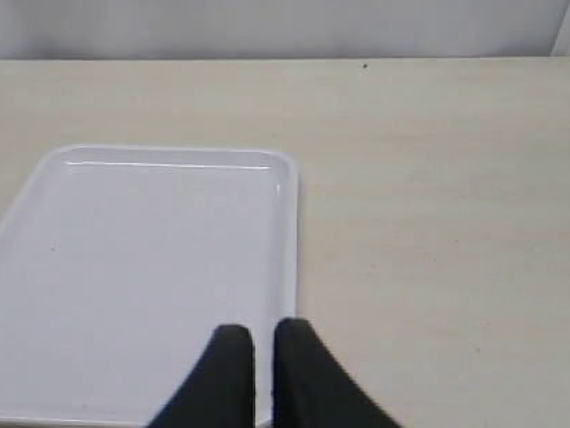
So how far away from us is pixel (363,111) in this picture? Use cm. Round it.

65 centimetres.

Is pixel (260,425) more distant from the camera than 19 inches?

Nope.

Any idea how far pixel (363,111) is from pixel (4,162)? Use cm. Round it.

33 centimetres.

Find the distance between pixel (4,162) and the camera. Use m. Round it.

0.56 metres.

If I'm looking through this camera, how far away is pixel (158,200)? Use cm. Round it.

51 centimetres.

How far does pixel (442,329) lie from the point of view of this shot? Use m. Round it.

0.41 metres.

